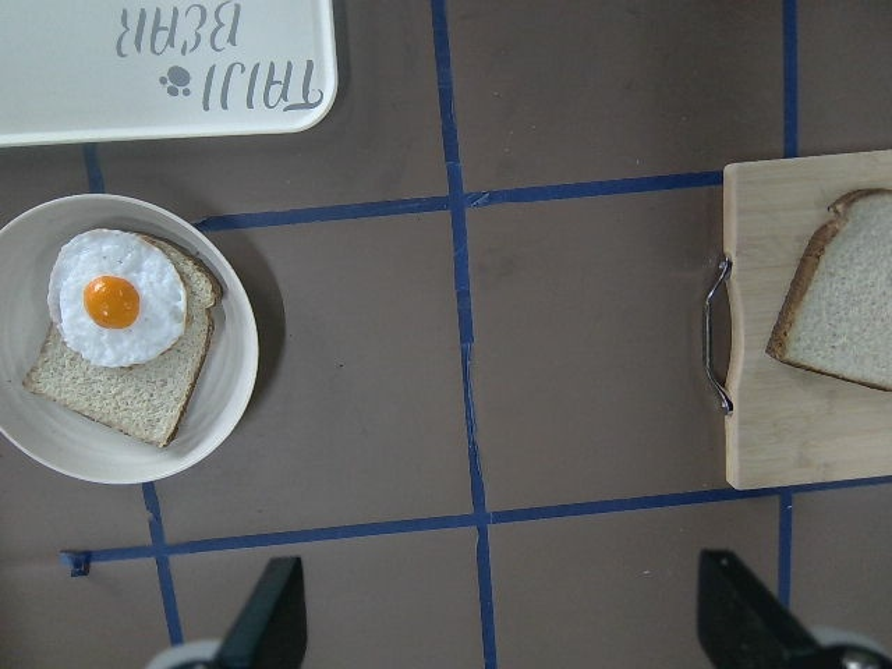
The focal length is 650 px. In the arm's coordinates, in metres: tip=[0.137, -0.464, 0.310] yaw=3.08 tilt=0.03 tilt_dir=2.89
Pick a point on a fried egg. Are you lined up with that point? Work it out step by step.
Fried egg: at (116, 298)
Going straight down, the gripper lands at: (451, 364)
Offset right in the image ~ -0.221 m
Offset up in the image ~ 0.056 m
Image right, in the arm's axes = (cos(yaw), sin(yaw)) = (cos(3.08), sin(3.08)) = (-0.998, 0.062)
Image up, in the arm's axes = (-sin(yaw), cos(yaw)) = (-0.062, -0.998)
Move = offset right * image right + offset up * image up = -0.221 * (-0.998, 0.062) + 0.056 * (-0.062, -0.998) = (0.217, -0.070) m
Target = tip + move = (0.137, -0.464) + (0.217, -0.070) = (0.354, -0.534) m
Distance to move = sqrt(0.217**2 + (-0.070)**2) = 0.228 m
Lined up (within 0.02 m)? 0.228 >= 0.02, so no
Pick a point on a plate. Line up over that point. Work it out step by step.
Plate: at (63, 439)
Going straight down, the gripper lands at: (451, 364)
Offset right in the image ~ -0.278 m
Offset up in the image ~ -0.044 m
Image right, in the arm's axes = (cos(yaw), sin(yaw)) = (cos(3.08), sin(3.08)) = (-0.998, 0.062)
Image up, in the arm's axes = (-sin(yaw), cos(yaw)) = (-0.062, -0.998)
Move = offset right * image right + offset up * image up = -0.278 * (-0.998, 0.062) + (-0.044) * (-0.062, -0.998) = (0.280, 0.027) m
Target = tip + move = (0.137, -0.464) + (0.280, 0.027) = (0.417, -0.437) m
Distance to move = sqrt(0.280**2 + 0.027**2) = 0.281 m
Lined up before moving (within 0.02 m)? 0.281 >= 0.02, so no
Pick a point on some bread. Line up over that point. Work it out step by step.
Bread: at (141, 400)
Going straight down, the gripper lands at: (451, 364)
Offset right in the image ~ -0.217 m
Offset up in the image ~ -0.016 m
Image right, in the arm's axes = (cos(yaw), sin(yaw)) = (cos(3.08), sin(3.08)) = (-0.998, 0.062)
Image up, in the arm's axes = (-sin(yaw), cos(yaw)) = (-0.062, -0.998)
Move = offset right * image right + offset up * image up = -0.217 * (-0.998, 0.062) + (-0.016) * (-0.062, -0.998) = (0.218, 0.003) m
Target = tip + move = (0.137, -0.464) + (0.218, 0.003) = (0.355, -0.461) m
Distance to move = sqrt(0.218**2 + 0.003**2) = 0.218 m
Lined up before moving (within 0.02 m)? 0.218 >= 0.02, so no
